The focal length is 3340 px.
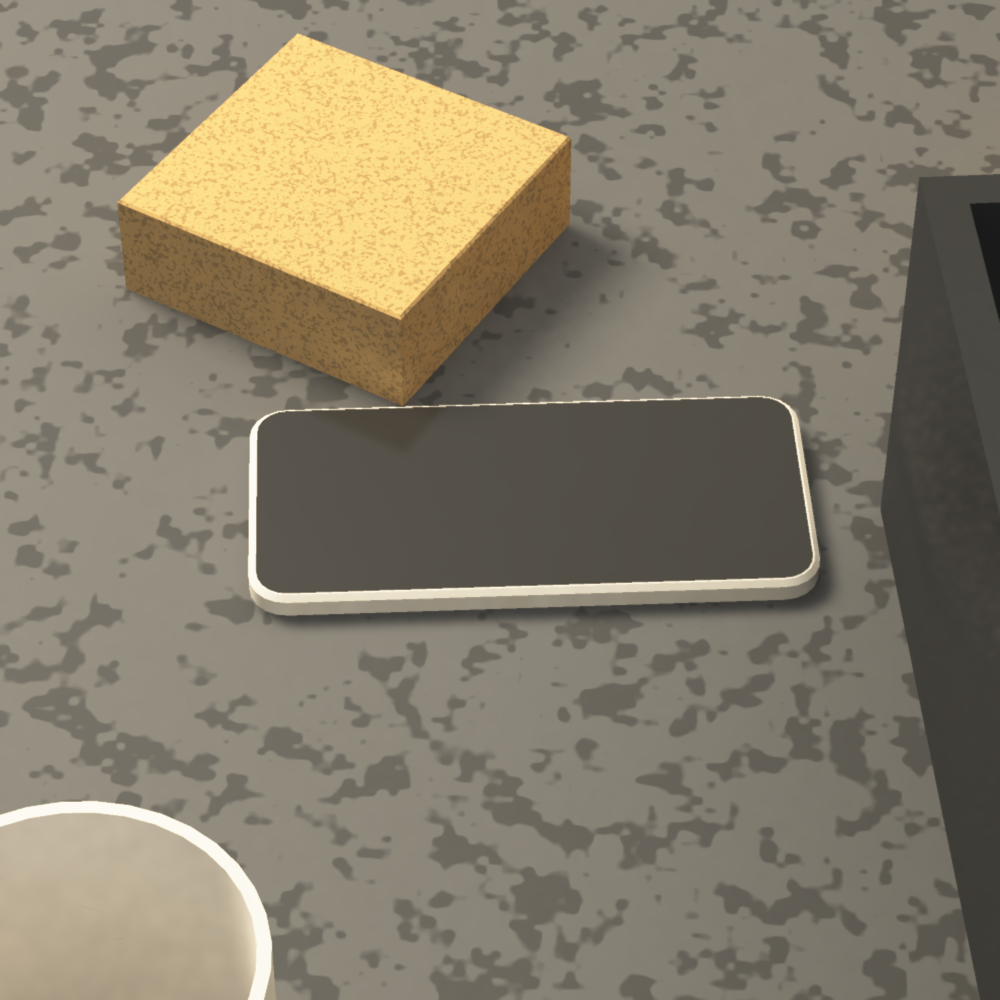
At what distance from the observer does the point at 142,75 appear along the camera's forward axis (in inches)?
42.20

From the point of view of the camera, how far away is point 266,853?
0.85 metres

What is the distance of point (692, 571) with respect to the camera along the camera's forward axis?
35.65 inches

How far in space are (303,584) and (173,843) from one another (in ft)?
0.65

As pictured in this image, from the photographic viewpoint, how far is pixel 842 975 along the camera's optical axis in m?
0.82

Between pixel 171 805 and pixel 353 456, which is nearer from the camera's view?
pixel 171 805

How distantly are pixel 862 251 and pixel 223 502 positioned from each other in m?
0.22

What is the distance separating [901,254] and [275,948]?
316mm

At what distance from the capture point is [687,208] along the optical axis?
1026 mm

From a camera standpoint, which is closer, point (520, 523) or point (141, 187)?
point (520, 523)

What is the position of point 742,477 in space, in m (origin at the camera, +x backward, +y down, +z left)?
(-0.931, -0.006, -0.068)

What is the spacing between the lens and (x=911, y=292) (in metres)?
0.87

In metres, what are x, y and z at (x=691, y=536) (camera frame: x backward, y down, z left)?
(-0.915, 0.010, -0.052)

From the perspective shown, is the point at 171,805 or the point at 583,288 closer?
the point at 171,805

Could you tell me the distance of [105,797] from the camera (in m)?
0.86

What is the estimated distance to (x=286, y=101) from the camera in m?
1.01

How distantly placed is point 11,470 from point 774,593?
0.22 metres

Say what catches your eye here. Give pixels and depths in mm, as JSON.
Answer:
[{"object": "phone", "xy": [529, 506], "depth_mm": 923}]
